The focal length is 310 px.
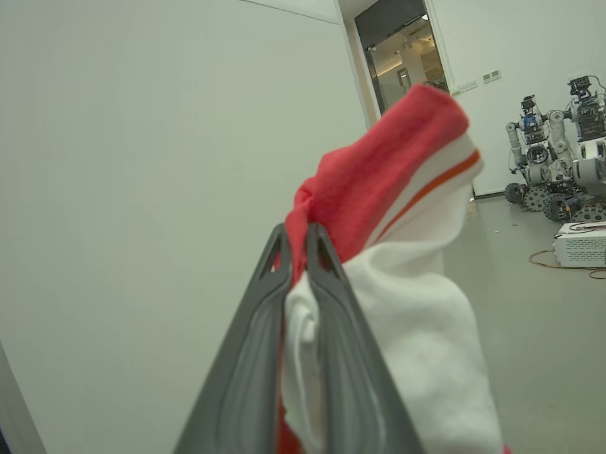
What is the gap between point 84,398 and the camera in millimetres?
414

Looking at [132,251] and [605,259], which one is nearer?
[132,251]

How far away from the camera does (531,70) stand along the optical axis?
3.06 metres

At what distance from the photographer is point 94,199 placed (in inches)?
17.66

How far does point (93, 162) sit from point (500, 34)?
13.283 ft

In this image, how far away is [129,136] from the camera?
0.49 meters

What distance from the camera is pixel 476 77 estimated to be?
3.37m

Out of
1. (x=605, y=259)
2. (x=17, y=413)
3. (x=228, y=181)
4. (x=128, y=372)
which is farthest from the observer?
(x=605, y=259)

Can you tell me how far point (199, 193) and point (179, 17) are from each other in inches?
14.02

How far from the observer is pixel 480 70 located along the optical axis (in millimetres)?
3327

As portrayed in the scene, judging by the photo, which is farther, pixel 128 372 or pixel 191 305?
pixel 191 305

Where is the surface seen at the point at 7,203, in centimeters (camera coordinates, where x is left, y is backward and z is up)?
(39.5, -37.6, 3.0)

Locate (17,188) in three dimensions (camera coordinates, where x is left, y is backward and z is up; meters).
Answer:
(0.389, -0.385, 0.052)

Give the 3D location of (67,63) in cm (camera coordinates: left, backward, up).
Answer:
(36.6, -43.8, 25.5)

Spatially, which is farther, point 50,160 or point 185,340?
point 185,340

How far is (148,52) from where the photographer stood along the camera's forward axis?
0.53 m

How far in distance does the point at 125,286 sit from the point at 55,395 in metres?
0.17

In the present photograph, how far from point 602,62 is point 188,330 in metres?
4.01

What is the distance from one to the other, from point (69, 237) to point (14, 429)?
257 mm

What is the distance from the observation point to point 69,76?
43.8 centimetres

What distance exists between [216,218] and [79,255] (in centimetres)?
23.4

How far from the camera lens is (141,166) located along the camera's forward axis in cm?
50.2

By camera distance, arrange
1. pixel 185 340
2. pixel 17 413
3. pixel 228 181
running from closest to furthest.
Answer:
pixel 17 413 < pixel 185 340 < pixel 228 181
